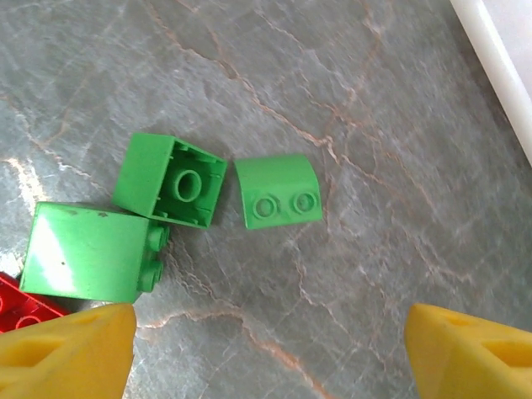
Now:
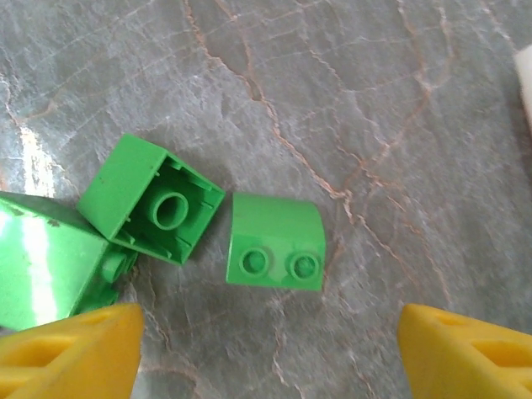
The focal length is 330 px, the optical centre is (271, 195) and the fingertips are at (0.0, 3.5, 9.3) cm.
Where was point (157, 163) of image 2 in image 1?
[169, 148]
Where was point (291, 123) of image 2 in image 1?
[267, 90]
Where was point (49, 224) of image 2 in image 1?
[99, 216]
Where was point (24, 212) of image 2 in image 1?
[78, 211]
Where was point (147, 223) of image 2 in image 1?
[172, 201]
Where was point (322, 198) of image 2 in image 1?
[308, 148]
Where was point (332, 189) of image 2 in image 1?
[314, 138]
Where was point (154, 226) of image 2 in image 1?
[178, 201]
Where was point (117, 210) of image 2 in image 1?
[147, 194]
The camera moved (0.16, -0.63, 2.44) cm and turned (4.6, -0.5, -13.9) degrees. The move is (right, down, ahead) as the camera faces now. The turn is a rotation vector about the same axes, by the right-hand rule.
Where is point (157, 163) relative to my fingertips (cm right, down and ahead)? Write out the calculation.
Same point in image 1: (169, 148)
Lens distortion: small
With the camera's turn undone = (169, 148) rotated by (-4.6, 0.5, 13.9) degrees = (184, 152)
Shift in x = 184 - 157 = 27 px
Pixels from centre = 184 - 271 = -87 px
Depth = (focal length * move right - pixels from centre * move ahead) / shift = (330 * 0.16 - (-87) * 2.44) / 27 = (52.8 - (-212.28)) / 27 = 265.08 / 27 = 9.8 cm
Right of the camera = (x - centre x) * depth / focal length = (157 - 271) * 9.8 / 330 = -3.4 cm
Down from the camera = (y - centre y) * depth / focal length = (163 - 195) * 9.8 / 330 = -1.0 cm
Offset = (right, down, depth) - fingertips = (-3.4, -1.0, 9.8) - (0.0, 3.5, 9.3) = (-3.4, -4.5, 0.5) cm
Between the fingers? no
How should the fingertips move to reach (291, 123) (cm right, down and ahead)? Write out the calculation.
Same point in image 1: (267, 90)
Lens distortion: small
With the camera's turn undone = (267, 90) rotated by (-4.6, 0.5, 13.9) degrees = (292, 121)
Shift in y = 121 - 123 = -2 px, too small to triangulate
Depth by eye ≈ 14.0 cm
Right of the camera = (x - centre x) * depth / focal length = (291 - 271) * 14.0 / 330 = 0.8 cm
Down from the camera = (y - centre y) * depth / focal length = (123 - 195) * 14.0 / 330 = -3.1 cm
Offset = (right, down, depth) - fingertips = (0.8, -3.1, 14.0) - (0.0, 3.5, 9.3) = (0.8, -6.6, 4.7) cm
Between the fingers? no
